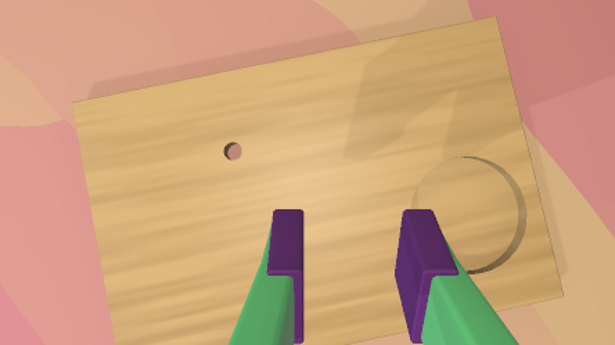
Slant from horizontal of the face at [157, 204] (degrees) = 0
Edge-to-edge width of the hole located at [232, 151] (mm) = 7
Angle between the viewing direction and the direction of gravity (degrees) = 1
